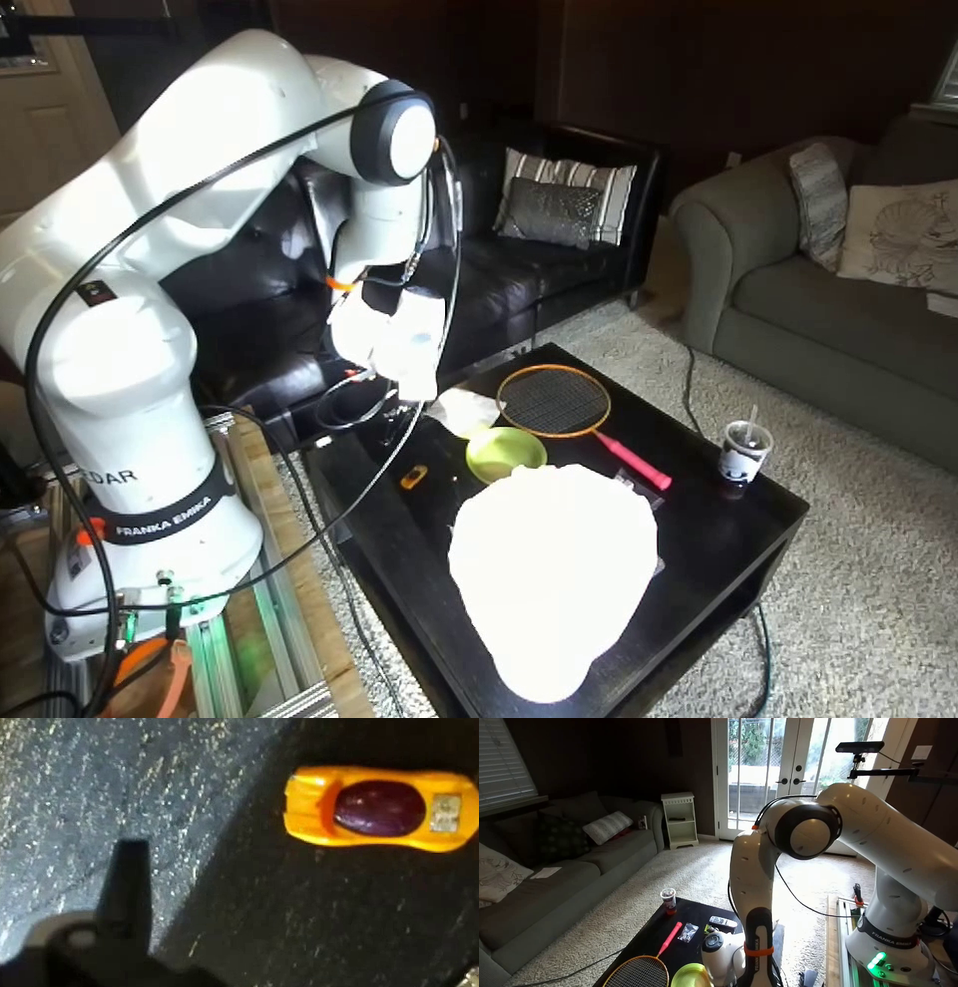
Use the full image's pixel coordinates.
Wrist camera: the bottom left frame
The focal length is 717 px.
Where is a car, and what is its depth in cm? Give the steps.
Pixel: (383, 809)
Edge pixels: (382, 843), (386, 770)
Size in the image = sqrt((386 - 382)^2 + (843 - 770)^2) = 73 px
Real size ≈ 2.7 cm
Distance from the camera = focal length * real size / size in the image = 717 * 2.7 / 73 = 26.5 cm
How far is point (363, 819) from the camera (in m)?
0.262
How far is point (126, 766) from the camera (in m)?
0.295
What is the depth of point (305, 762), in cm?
28.5
